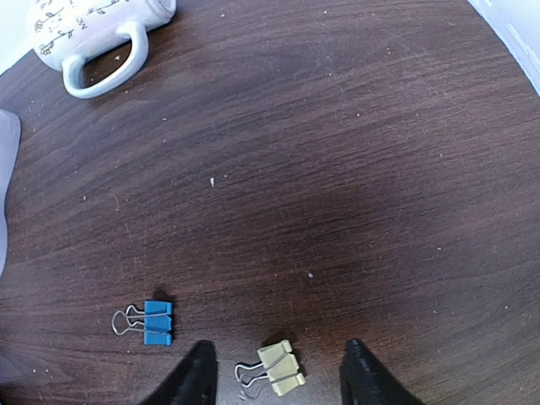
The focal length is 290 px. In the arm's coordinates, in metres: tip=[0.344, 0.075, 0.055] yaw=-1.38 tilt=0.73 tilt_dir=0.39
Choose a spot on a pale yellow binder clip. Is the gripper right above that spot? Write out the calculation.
Pale yellow binder clip: at (278, 363)
Where the gripper would land: (295, 333)
Gap right in the image ≈ -0.008 m
Gap up in the image ≈ -0.016 m
Image right, in the arm's axes = (cos(yaw), sin(yaw)) = (cos(-1.38), sin(-1.38)) = (0.190, -0.982)
Image up, in the arm's axes = (-sin(yaw), cos(yaw)) = (0.982, 0.190)
Move = gap right * image right + gap up * image up = -0.008 * (0.190, -0.982) + (-0.016) * (0.982, 0.190) = (-0.017, 0.005) m
New position = tip + move = (0.344, 0.075) + (-0.017, 0.005) = (0.327, 0.080) m
Distance to move = sqrt((-0.017)^2 + 0.005^2) = 0.018 m
Lined up (within 0.02 m)? 0.018 < 0.02, so yes
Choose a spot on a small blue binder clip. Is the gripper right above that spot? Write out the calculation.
Small blue binder clip: at (156, 324)
Where the gripper would land: (295, 333)
Gap right in the image ≈ -0.078 m
Gap up in the image ≈ 0.001 m
Image right, in the arm's axes = (cos(yaw), sin(yaw)) = (cos(-1.38), sin(-1.38)) = (0.190, -0.982)
Image up, in the arm's axes = (-sin(yaw), cos(yaw)) = (0.982, 0.190)
Move = gap right * image right + gap up * image up = -0.078 * (0.190, -0.982) + 0.001 * (0.982, 0.190) = (-0.014, 0.077) m
New position = tip + move = (0.344, 0.075) + (-0.014, 0.077) = (0.330, 0.152) m
Distance to move = sqrt((-0.014)^2 + 0.077^2) = 0.078 m
Lined up (within 0.02 m)? 0.078 >= 0.02, so no
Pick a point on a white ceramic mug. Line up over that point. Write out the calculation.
White ceramic mug: at (70, 31)
Where the gripper would land: (295, 333)
Gap right in the image ≈ -0.161 m
Gap up in the image ≈ 0.205 m
Image right, in the arm's axes = (cos(yaw), sin(yaw)) = (cos(-1.38), sin(-1.38)) = (0.190, -0.982)
Image up, in the arm's axes = (-sin(yaw), cos(yaw)) = (0.982, 0.190)
Move = gap right * image right + gap up * image up = -0.161 * (0.190, -0.982) + 0.205 * (0.982, 0.190) = (0.171, 0.197) m
New position = tip + move = (0.344, 0.075) + (0.171, 0.197) = (0.515, 0.272) m
Distance to move = sqrt(0.171^2 + 0.197^2) = 0.261 m
Lined up before moving (within 0.02 m)? 0.261 >= 0.02, so no
